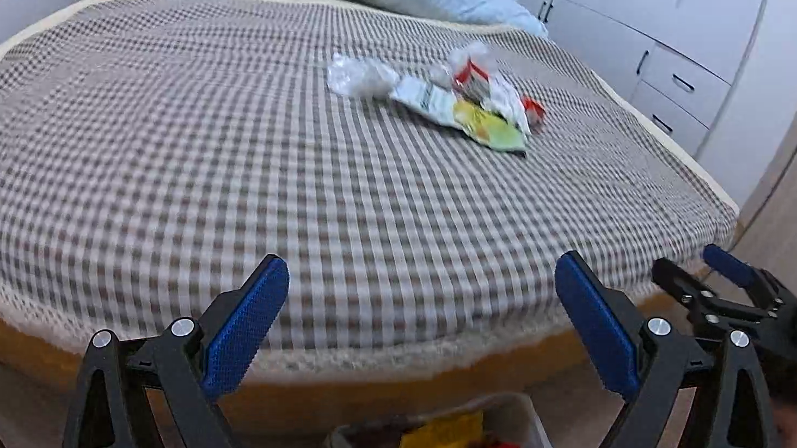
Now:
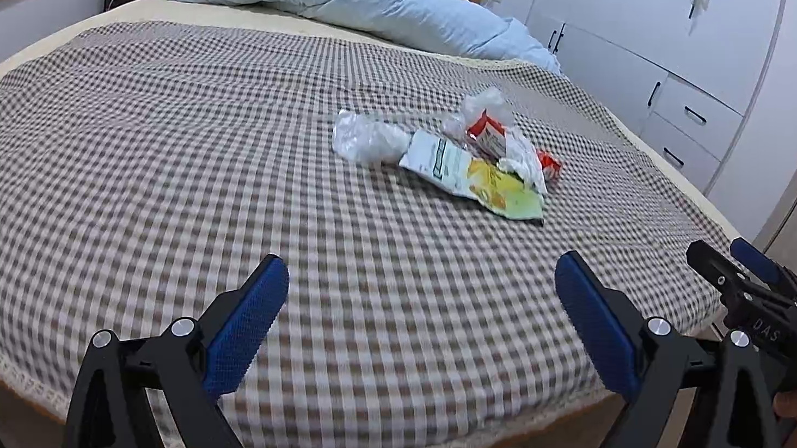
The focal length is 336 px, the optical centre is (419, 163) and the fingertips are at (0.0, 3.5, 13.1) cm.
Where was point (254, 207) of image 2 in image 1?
[254, 140]
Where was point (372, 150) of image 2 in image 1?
[364, 83]
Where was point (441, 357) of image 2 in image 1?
[429, 253]
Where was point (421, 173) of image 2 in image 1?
[409, 105]
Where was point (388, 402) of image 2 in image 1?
[379, 292]
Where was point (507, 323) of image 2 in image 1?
[490, 228]
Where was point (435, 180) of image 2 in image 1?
[422, 111]
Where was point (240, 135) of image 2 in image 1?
[240, 81]
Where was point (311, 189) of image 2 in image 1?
[308, 118]
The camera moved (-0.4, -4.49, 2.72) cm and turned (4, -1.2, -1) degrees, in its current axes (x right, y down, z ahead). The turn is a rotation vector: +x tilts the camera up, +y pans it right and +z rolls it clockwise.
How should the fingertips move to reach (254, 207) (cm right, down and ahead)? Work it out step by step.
In image 1: (254, 140)
Lens distortion: too large to triangulate
Estimated depth ≈ 22.4 cm
Right of the camera ≈ -12.1 cm
Down from the camera ≈ 3.2 cm
Offset = (right, down, depth) - fingertips = (-12.1, 3.2, 22.4) - (0.0, 3.5, 13.1) = (-12.1, -0.3, 9.3) cm
Would closing now pinch that exact spot? no
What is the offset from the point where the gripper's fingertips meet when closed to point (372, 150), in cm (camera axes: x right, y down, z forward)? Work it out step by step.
In image 1: (364, 83)
Lens distortion: too large to triangulate
Estimated depth ≈ 30.5 cm
Right of the camera = (x - centre x) * depth / focal length = (372 - 419) * 30.5 / 336 = -4.3 cm
Down from the camera = (y - centre y) * depth / focal length = (150 - 163) * 30.5 / 336 = -1.2 cm
Offset = (right, down, depth) - fingertips = (-4.3, -1.2, 30.5) - (0.0, 3.5, 13.1) = (-4.3, -4.7, 17.4) cm
Would closing now pinch that exact spot? no
